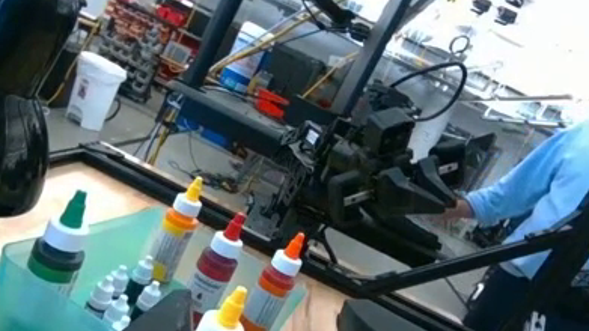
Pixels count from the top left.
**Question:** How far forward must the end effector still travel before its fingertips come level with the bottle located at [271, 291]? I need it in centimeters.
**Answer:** 32.5

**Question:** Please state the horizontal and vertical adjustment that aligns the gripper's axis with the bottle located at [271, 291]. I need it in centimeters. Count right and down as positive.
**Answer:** [3.2, 16.1]

